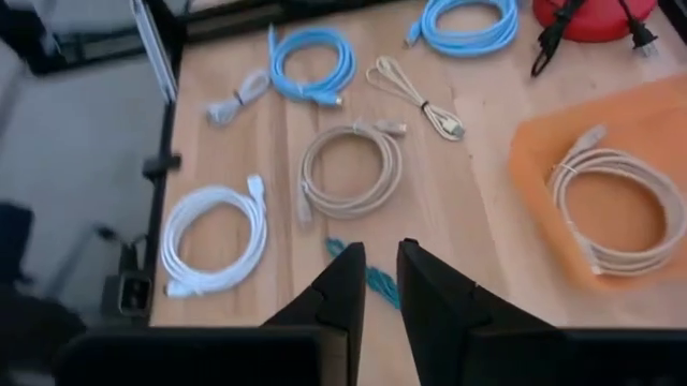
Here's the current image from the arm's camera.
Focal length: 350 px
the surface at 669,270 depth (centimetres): 35.1
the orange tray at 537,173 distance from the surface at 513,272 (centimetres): 11.2
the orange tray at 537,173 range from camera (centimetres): 38.1
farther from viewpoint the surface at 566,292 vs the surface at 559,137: surface at 559,137
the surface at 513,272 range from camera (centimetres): 37.5
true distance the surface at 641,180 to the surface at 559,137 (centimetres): 9.3
